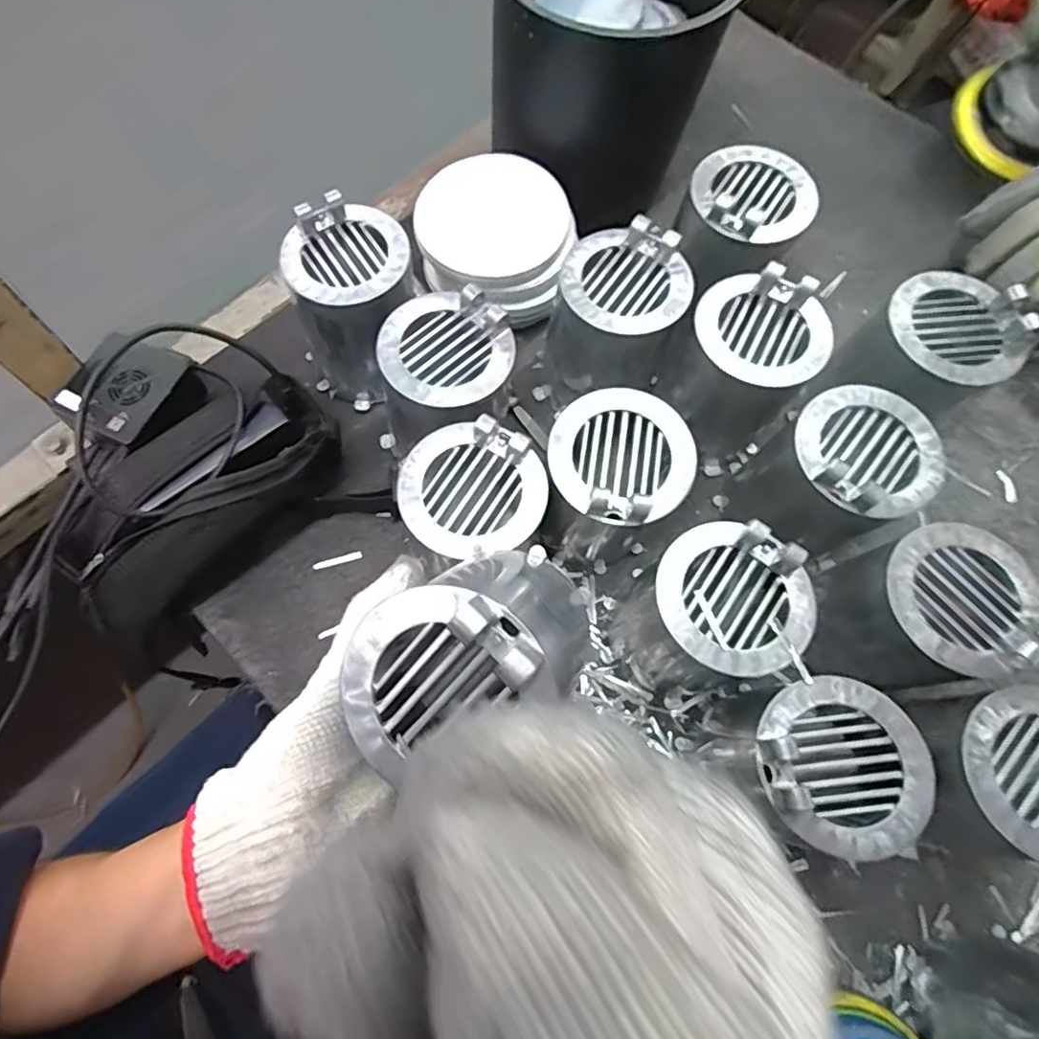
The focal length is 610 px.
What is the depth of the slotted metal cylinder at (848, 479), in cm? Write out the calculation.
Edges: (779, 538), (913, 405)
Physical span ≈ 13.0 cm
Span in the image = sqrt((913 - 779)^2 + (538 - 405)^2) = 189 px
Depth = focal length * physical span / span in the image = 610 * 13.0 / 189 = 42.0 cm
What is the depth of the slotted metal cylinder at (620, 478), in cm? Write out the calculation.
Edges: (613, 387), (613, 562)
Physical span ≈ 11.8 cm
Span in the image = 562 - 387 = 175 px
Depth = focal length * physical span / span in the image = 610 * 11.8 / 175 = 41.1 cm
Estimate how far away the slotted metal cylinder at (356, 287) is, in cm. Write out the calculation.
Edges: (304, 202), (379, 404)
Physical span ≈ 16.0 cm
Span in the image = sqrt((379 - 304)^2 + (404 - 202)^2) = 215 px
Depth = focal length * physical span / span in the image = 610 * 16.0 / 215 = 45.4 cm
